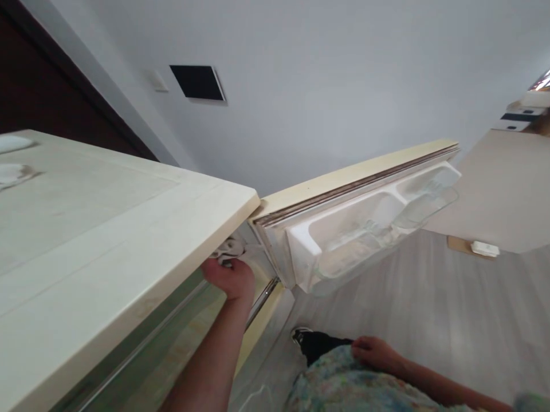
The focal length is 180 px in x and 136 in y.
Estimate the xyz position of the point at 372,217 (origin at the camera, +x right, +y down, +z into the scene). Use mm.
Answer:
(227, 36, 381)

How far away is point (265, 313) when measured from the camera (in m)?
0.633

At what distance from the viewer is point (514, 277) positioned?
127.8 centimetres

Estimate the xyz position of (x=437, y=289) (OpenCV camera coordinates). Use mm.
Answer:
(1357, 936, 1294)

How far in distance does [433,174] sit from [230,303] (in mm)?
574

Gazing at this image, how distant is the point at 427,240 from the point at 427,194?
1.792 meters

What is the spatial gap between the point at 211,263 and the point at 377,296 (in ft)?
5.237

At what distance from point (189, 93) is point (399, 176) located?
0.962 metres

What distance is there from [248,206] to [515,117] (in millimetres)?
1416

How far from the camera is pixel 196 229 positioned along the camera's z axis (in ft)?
0.576

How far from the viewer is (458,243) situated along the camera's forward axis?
1.564 meters

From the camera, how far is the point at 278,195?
25.1 cm

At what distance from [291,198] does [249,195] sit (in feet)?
0.211

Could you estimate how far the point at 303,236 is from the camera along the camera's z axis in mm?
248

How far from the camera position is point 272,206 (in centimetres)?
24.0

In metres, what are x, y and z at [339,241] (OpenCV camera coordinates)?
(0.150, 0.110, 0.397)

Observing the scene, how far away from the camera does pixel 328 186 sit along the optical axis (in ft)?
0.856

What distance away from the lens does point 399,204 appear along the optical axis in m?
0.297
